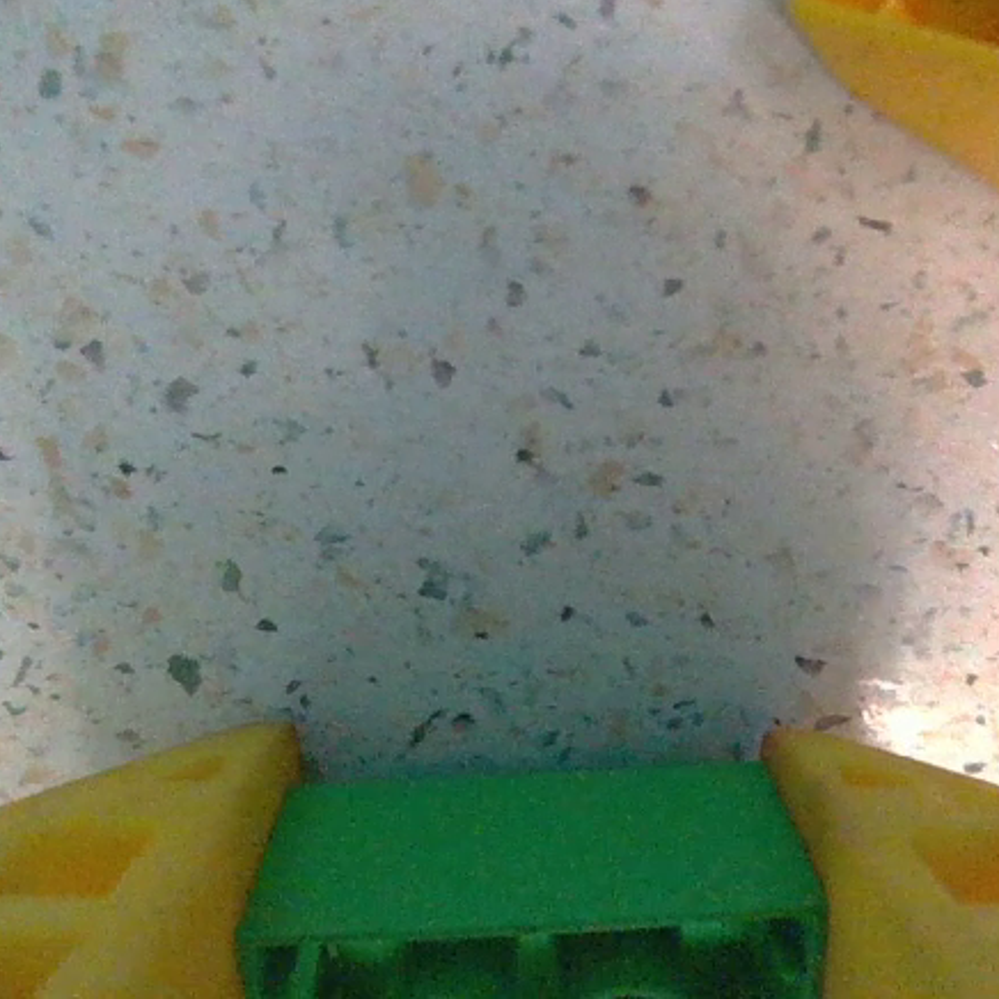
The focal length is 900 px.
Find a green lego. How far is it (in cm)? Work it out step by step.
Position in the image: (525, 874)
Endpoints: (257, 879), (816, 879)
Apparent span = 816 - 257 = 559 px
Physical span ≈ 4.7 cm
Distance from the camera = focal length · physical span / apparent span = 900 · 4.7 / 559 = 7.6 cm
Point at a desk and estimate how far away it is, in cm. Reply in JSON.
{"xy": [360, 358], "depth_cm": 8.1}
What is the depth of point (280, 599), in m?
0.087
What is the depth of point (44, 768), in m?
0.092
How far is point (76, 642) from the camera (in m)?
0.088
